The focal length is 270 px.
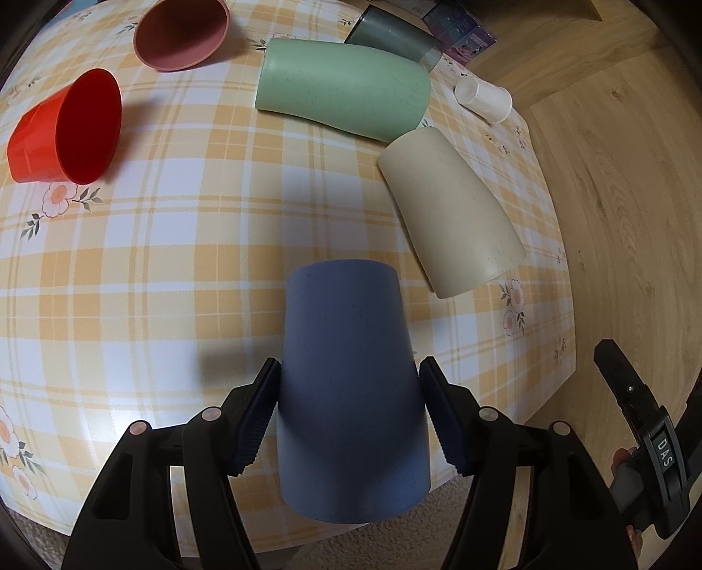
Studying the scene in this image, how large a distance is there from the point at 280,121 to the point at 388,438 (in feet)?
0.641

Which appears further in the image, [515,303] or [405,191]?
[515,303]

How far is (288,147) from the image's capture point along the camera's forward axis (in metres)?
0.158

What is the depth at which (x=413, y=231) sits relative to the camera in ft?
0.561

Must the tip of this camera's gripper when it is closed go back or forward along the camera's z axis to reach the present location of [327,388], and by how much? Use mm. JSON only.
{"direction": "back", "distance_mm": 42}

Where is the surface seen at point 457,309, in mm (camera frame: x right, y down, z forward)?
(89, 15, 209)

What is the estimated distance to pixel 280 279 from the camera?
0.145m

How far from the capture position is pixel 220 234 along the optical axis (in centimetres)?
13.2

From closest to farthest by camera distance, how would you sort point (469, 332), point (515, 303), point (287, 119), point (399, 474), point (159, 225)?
point (399, 474) < point (159, 225) < point (287, 119) < point (469, 332) < point (515, 303)

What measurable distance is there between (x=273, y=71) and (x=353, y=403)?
0.172 metres

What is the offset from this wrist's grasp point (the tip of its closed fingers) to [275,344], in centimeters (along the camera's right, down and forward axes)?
(-3.9, -0.6, 0.8)

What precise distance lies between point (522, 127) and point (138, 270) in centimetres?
66.2

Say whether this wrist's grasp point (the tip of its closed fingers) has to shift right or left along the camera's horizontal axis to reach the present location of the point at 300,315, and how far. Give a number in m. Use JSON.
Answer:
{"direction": "left", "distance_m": 0.018}

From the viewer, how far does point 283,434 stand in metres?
0.092

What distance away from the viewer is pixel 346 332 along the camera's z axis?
0.095 meters

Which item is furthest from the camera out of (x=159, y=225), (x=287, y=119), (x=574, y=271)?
(x=574, y=271)

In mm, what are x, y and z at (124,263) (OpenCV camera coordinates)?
(-117, -14, 104)

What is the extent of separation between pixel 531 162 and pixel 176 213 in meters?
0.563

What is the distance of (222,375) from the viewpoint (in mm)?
122

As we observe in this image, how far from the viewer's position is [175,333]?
0.375 ft

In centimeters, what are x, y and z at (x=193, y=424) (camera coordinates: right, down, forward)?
(-4.7, 4.0, 6.5)

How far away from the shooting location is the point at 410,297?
0.610 feet

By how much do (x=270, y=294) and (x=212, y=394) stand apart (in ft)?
0.205

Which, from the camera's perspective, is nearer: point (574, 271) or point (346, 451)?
point (346, 451)

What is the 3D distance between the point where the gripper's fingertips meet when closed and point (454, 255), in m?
0.085

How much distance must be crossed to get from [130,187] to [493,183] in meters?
0.355

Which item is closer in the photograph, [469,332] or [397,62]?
[397,62]
